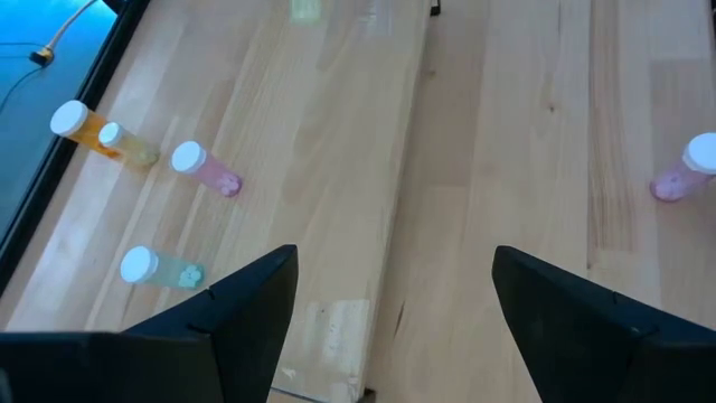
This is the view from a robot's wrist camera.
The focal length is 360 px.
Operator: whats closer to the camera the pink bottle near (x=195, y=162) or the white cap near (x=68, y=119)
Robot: pink bottle
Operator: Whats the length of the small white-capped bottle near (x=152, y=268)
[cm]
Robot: 6.5
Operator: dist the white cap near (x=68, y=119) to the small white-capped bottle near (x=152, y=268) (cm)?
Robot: 28.0
